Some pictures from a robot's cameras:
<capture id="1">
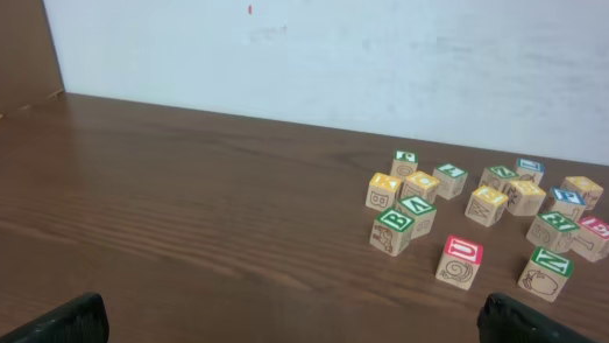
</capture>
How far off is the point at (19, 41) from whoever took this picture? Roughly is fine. 573 mm
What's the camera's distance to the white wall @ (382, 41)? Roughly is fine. 556 mm
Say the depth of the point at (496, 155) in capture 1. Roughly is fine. 581 mm
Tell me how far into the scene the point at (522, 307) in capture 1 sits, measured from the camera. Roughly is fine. 84 mm
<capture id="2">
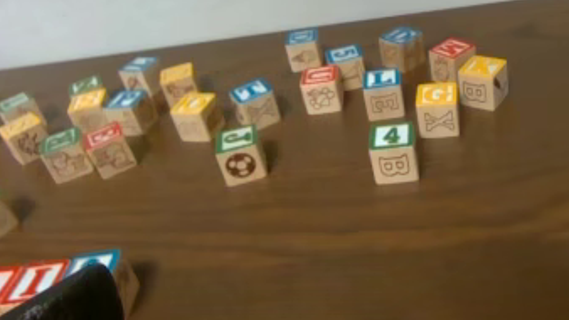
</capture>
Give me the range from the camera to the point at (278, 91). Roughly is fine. 520 mm
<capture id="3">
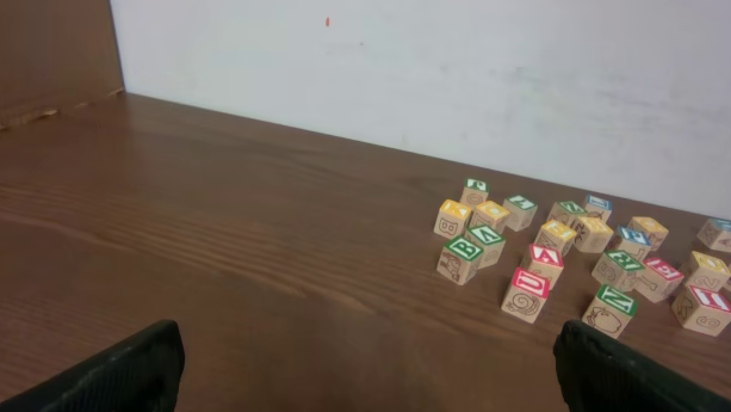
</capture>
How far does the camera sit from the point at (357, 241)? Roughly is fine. 403 mm
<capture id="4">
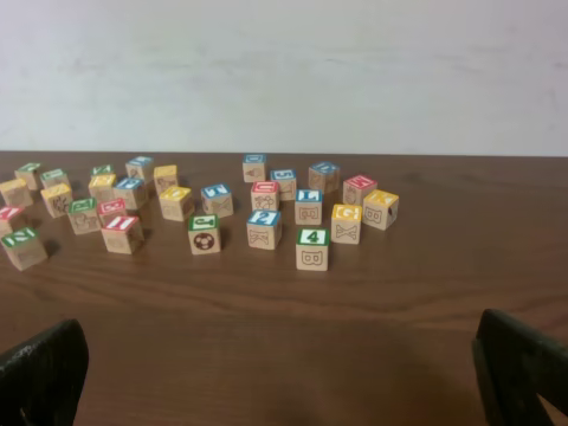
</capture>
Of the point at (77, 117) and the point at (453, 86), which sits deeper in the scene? the point at (77, 117)
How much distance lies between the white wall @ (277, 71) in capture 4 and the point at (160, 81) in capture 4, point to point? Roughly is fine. 185 mm
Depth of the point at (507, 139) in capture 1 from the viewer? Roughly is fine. 593 mm
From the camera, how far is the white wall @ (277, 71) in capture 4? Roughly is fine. 566 mm
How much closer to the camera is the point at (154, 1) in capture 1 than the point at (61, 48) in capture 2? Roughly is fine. 127 mm
